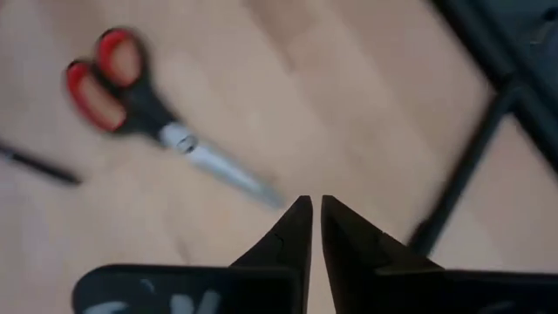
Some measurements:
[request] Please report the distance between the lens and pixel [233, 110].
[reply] Approx. 198 millimetres.
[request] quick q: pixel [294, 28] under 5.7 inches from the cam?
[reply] No.
